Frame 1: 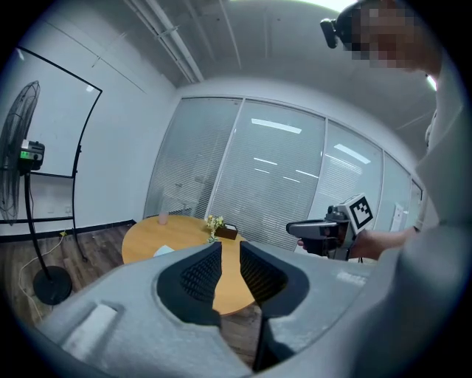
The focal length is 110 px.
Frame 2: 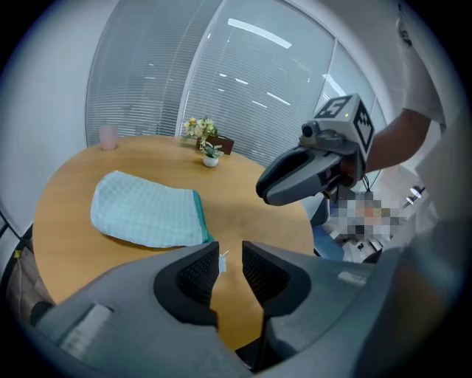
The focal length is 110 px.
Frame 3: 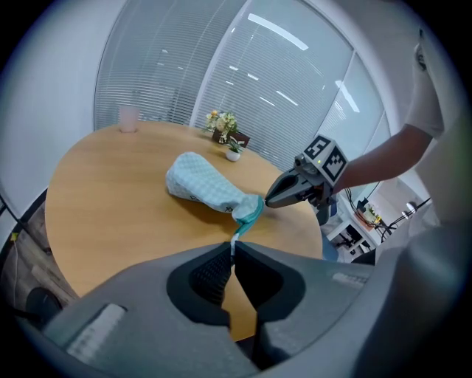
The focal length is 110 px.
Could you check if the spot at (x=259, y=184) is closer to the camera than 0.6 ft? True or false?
false
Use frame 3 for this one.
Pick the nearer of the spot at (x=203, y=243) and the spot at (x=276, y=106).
the spot at (x=203, y=243)
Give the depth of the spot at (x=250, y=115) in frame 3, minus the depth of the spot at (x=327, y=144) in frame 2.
2.3 ft
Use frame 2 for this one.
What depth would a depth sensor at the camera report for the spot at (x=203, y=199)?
0.9 ft
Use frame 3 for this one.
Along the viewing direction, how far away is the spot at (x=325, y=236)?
3.1 ft
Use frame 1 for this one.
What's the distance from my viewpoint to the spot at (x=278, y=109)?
4.0 ft
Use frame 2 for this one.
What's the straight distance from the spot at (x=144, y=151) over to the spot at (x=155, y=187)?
1.1 ft
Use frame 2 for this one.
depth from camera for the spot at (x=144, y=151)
1.3 ft
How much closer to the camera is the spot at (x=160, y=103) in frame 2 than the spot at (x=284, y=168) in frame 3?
1.7 ft
